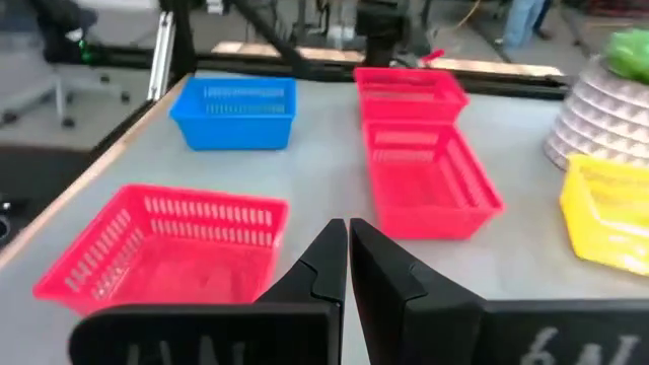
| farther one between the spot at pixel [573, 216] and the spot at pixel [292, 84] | The spot at pixel [292, 84] |
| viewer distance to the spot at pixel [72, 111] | 205.5 centimetres |
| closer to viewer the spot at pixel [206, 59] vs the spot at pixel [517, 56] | The spot at pixel [206, 59] |
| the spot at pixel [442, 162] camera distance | 40.6 centimetres |
